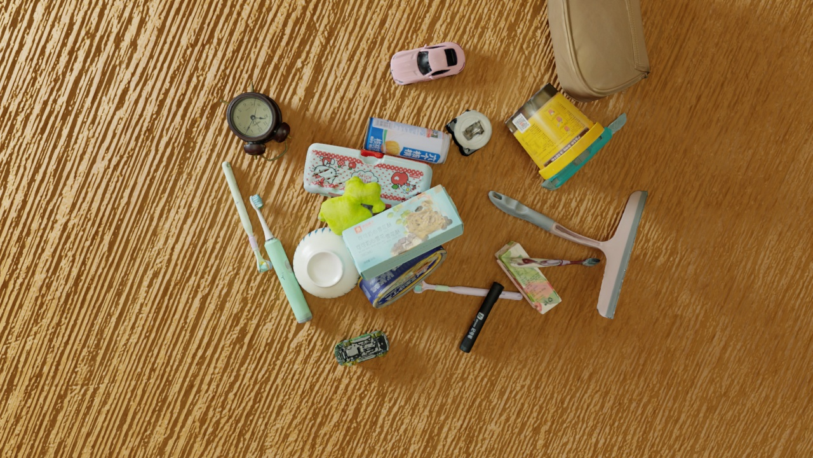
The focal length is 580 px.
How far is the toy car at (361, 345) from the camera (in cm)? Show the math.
Edges: (335, 356), (388, 340)
Real size across the line of sight ≈ 9.3 cm
Size in the image = √((388 − 335)² + (356 − 340)²) = 55 px
Distance from the camera = focal length × real size ÷ size in the image = 580 × 9.3 ÷ 55 = 98.1 cm
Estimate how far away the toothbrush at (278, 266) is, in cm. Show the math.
Edges: (251, 196), (306, 322)
Real size across the line of sight ≈ 22.5 cm
Size in the image = √((306 − 251)² + (322 − 196)²) = 137 px
Distance from the camera = focal length × real size ÷ size in the image = 580 × 22.5 ÷ 137 = 95.3 cm
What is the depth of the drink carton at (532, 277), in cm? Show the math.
Edges: (503, 246), (551, 308)
Real size across the line of sight ≈ 13.2 cm
Size in the image = √((551 − 503)² + (308 − 246)²) = 78 px
Distance from the camera = focal length × real size ÷ size in the image = 580 × 13.2 ÷ 78 = 98.2 cm
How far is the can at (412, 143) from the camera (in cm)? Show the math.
Edges: (366, 132), (448, 150)
Real size across the line of sight ≈ 13.5 cm
Size in the image = √((448 − 366)² + (150 − 132)²) = 84 px
Distance from the camera = focal length × real size ÷ size in the image = 580 × 13.5 ÷ 84 = 93.2 cm
